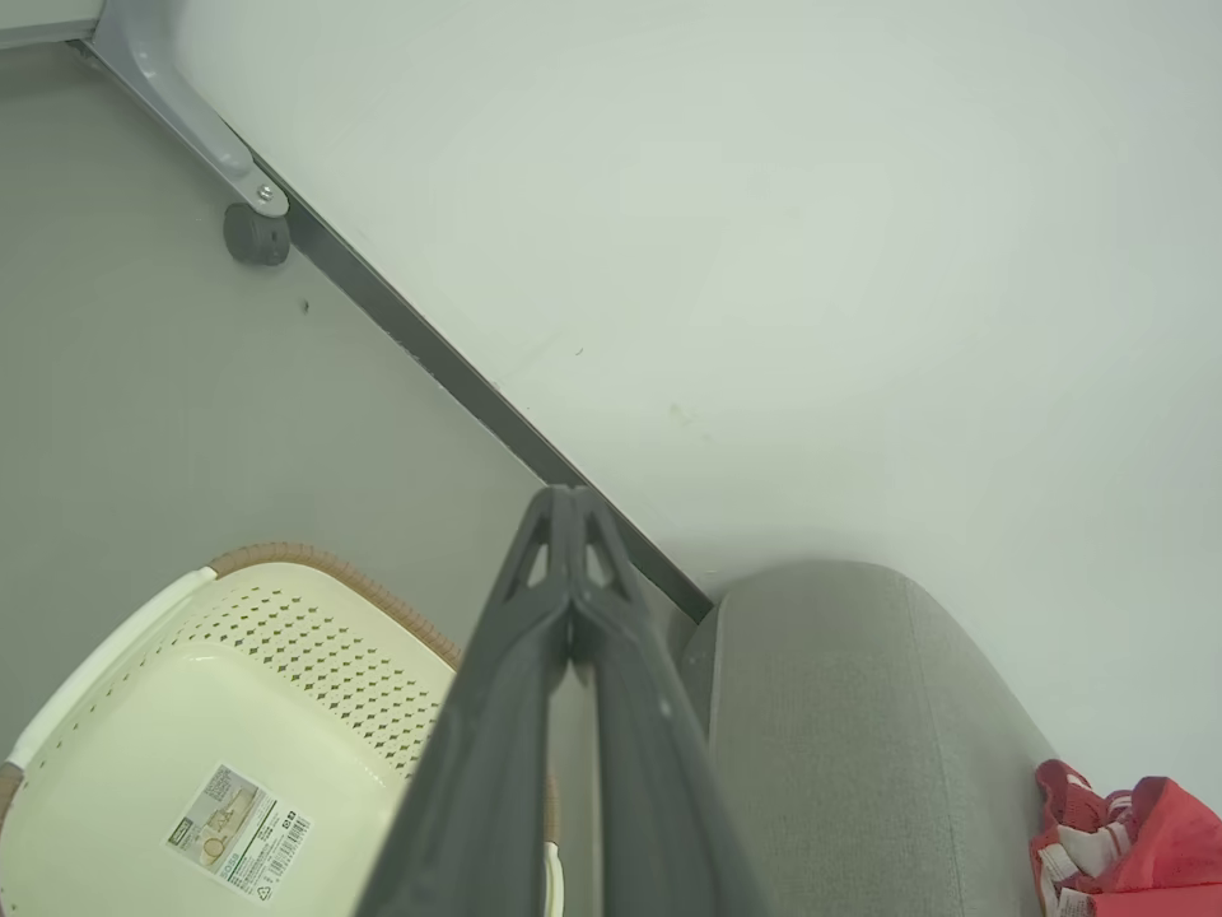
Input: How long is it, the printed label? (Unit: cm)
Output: Approximately 8.3 cm.
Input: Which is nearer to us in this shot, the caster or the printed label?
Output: That's the printed label.
